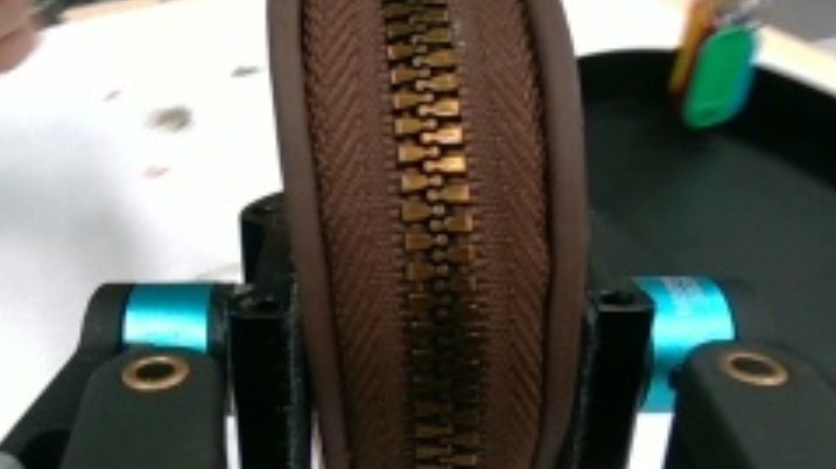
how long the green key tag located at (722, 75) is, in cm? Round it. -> About 4 centimeters
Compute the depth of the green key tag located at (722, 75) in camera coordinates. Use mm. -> About 348 millimeters
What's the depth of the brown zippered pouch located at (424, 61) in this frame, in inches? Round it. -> About 3 inches
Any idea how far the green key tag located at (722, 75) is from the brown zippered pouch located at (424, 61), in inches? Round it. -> About 13 inches
